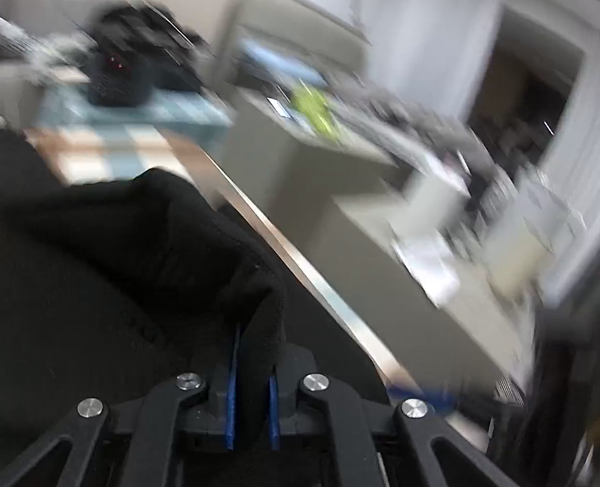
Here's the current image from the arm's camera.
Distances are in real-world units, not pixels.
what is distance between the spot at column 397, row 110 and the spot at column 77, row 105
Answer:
222.8 cm.
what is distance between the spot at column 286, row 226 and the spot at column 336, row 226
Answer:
46.6 cm.
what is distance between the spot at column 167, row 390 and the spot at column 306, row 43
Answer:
336.1 cm.
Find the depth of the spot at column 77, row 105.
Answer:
75.3 cm.
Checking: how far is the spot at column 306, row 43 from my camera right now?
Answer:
275.0 cm.
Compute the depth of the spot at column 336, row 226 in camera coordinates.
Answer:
48.0 cm.
